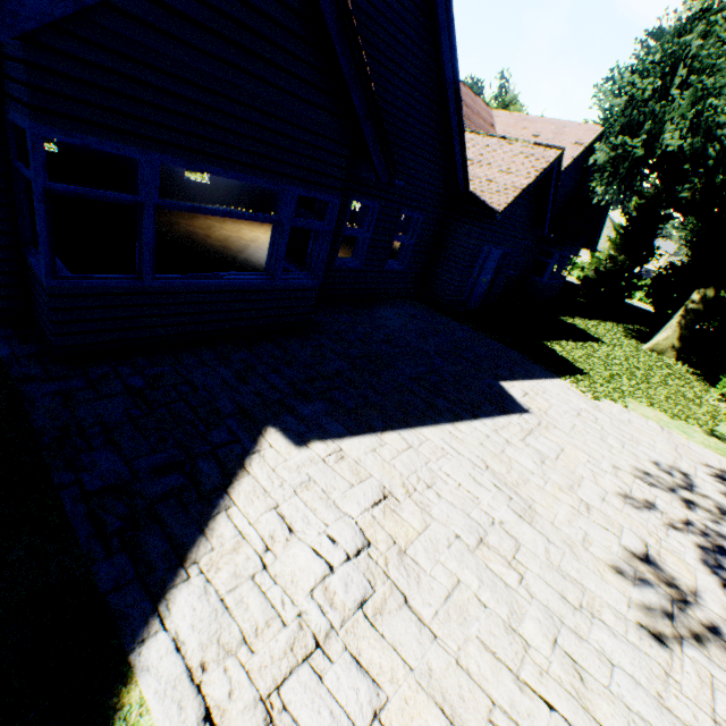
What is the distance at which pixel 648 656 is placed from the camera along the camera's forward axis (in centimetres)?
328

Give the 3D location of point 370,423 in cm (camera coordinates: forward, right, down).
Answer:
(520, 11, 87)

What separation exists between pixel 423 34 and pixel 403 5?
31.6 inches

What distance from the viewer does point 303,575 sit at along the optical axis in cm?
303

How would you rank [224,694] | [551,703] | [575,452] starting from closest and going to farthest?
[224,694] → [551,703] → [575,452]

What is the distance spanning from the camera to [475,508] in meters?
4.30

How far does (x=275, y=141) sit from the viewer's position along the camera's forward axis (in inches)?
200

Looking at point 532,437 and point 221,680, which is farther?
point 532,437

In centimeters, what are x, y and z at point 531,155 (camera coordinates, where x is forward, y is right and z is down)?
(1091, 506, -622)

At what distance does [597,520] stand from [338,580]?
3680 millimetres

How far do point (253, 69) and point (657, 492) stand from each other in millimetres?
8354

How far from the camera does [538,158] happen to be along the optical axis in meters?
10.8

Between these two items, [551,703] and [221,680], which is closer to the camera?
[221,680]

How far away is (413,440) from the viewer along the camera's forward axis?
513 cm

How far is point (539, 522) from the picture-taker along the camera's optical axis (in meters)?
4.40

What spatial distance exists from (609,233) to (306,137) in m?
53.0

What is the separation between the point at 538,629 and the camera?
10.5 ft

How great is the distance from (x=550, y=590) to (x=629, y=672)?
2.47 ft

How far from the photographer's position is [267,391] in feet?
16.9

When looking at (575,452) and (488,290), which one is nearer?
(575,452)

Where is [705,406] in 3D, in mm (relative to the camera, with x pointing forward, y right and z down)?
(10492, 9886, 1262)

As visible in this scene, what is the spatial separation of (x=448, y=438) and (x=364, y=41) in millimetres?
7097

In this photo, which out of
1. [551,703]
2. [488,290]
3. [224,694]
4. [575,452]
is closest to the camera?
[224,694]
